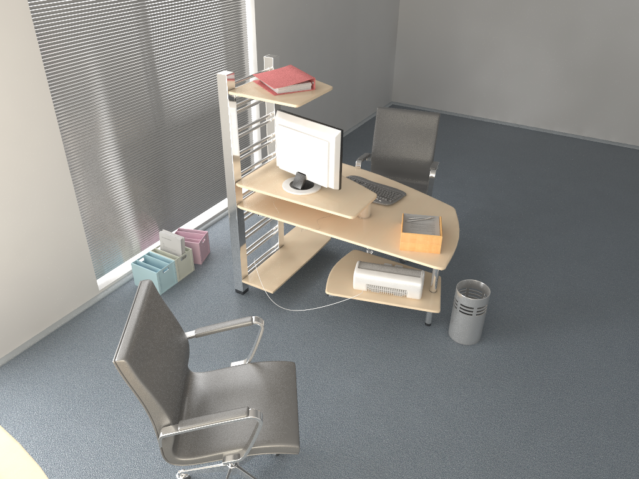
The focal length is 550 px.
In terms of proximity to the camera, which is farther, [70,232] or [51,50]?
[70,232]

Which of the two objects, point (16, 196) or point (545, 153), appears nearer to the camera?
point (16, 196)

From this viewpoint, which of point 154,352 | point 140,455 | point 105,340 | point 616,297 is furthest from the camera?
point 616,297

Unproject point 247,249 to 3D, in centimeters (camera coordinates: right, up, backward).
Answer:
(-51, -7, -389)

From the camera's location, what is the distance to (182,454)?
2.24m

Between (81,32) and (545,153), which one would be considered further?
(545,153)

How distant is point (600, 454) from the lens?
285 centimetres

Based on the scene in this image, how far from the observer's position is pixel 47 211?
3353mm

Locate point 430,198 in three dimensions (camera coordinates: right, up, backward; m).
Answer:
(0.74, 0.27, -3.68)

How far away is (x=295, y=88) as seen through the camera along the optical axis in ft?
10.4

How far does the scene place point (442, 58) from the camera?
7.05m

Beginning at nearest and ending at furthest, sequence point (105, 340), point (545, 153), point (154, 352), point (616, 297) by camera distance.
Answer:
1. point (154, 352)
2. point (105, 340)
3. point (616, 297)
4. point (545, 153)

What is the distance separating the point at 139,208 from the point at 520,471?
304 cm

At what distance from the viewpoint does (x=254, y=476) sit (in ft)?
8.93

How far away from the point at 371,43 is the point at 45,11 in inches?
169

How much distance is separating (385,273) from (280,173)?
942 millimetres

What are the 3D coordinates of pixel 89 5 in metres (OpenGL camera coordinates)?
(-1.37, 1.40, -3.30)

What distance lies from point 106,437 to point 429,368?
1857 mm

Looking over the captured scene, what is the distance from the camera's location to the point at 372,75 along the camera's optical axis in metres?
6.89

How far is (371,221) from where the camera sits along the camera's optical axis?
11.2 ft

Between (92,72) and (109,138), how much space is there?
0.44m

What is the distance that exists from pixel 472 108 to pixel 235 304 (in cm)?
469

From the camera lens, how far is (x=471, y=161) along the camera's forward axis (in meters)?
6.01
